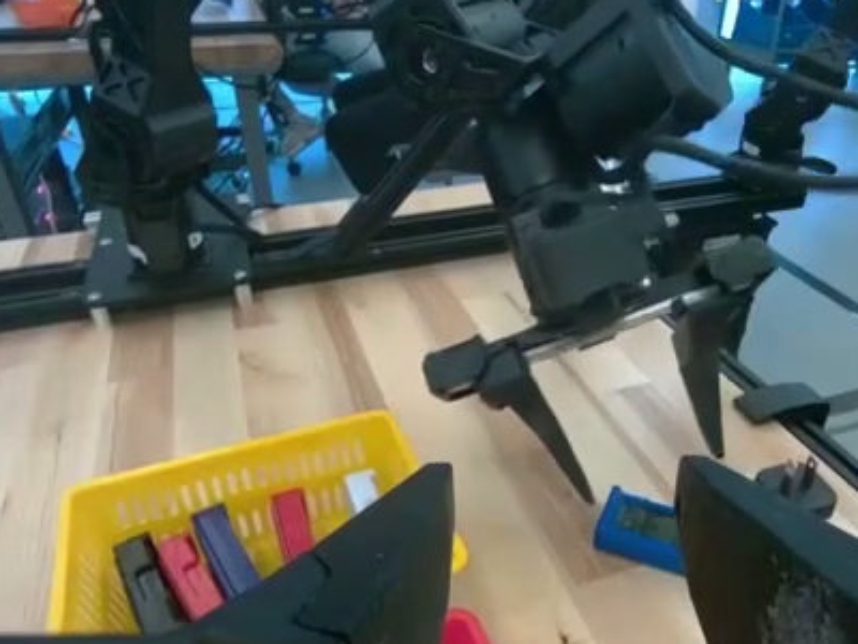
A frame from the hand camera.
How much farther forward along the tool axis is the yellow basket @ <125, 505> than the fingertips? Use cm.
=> approx. 18 cm
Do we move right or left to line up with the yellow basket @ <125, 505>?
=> left
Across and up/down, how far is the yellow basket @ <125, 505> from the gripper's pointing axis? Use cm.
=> left: 19 cm, then down: 12 cm
